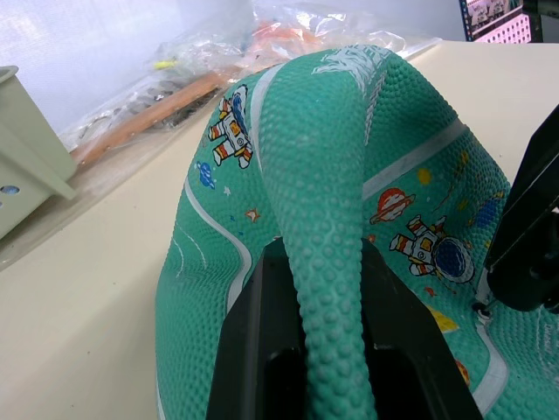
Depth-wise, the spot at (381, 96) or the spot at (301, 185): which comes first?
spot at (301, 185)

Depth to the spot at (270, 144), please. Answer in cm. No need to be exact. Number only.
7

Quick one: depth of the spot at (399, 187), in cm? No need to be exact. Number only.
12

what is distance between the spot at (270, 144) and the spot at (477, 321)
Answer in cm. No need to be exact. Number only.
9

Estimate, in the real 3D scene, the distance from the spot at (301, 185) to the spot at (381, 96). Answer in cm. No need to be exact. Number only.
6

